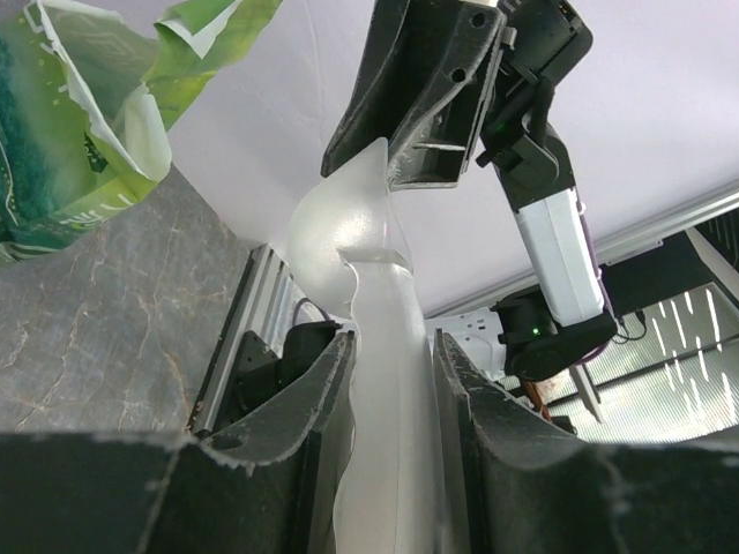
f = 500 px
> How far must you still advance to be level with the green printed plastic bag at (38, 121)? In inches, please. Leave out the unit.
7.6
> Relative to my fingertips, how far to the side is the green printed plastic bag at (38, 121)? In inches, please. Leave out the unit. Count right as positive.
-8.8
